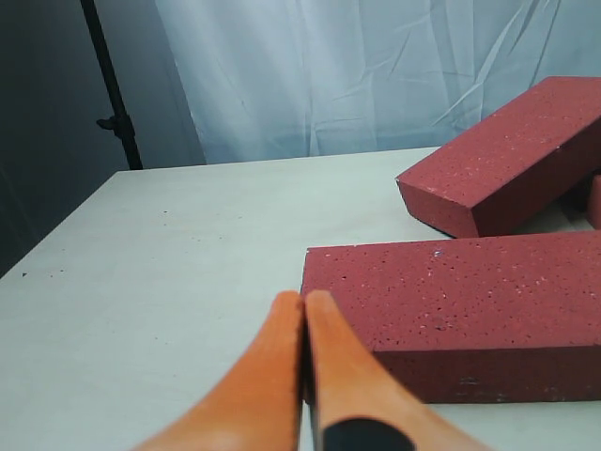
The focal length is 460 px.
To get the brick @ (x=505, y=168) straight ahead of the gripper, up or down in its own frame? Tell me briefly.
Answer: The gripper should go down.
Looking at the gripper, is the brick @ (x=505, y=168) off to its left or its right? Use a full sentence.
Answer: To line up with the brick @ (x=505, y=168), the gripper must shift right.
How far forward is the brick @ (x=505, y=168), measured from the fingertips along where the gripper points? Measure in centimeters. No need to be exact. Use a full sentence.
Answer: Along where the gripper points, the separation between its tips and the brick @ (x=505, y=168) is 32 cm.
